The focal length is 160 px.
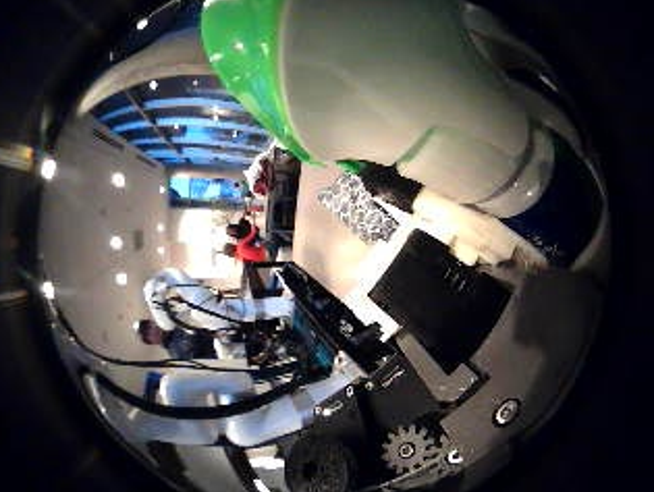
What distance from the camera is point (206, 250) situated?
4.967 m

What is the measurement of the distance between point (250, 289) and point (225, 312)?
436mm

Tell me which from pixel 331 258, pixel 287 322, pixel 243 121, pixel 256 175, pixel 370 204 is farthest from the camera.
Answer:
pixel 243 121

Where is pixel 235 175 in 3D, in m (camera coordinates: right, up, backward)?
(-3.142, 2.416, -4.665)

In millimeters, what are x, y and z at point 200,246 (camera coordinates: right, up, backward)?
(-4655, -31, -4836)

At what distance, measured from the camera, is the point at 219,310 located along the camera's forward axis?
0.469m

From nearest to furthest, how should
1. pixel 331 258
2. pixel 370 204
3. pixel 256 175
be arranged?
1. pixel 370 204
2. pixel 331 258
3. pixel 256 175

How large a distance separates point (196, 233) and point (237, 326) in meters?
6.195

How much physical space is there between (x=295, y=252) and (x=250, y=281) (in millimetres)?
501

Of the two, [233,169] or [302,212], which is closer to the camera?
[302,212]

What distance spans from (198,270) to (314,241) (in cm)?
649.6

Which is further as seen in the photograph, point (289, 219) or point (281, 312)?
point (289, 219)

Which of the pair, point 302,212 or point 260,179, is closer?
point 302,212

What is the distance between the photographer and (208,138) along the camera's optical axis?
2.888 m

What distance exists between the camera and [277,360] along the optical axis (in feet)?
2.180

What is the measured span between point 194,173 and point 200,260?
3.144m

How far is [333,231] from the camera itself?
0.517 metres

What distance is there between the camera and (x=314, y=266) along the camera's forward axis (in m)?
0.618

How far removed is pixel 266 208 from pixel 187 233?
5.333 metres

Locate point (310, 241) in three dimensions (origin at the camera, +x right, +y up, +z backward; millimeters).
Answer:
(-69, 17, -655)

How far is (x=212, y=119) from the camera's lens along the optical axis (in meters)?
2.097

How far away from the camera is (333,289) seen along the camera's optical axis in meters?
0.508

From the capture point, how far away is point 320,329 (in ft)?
1.565
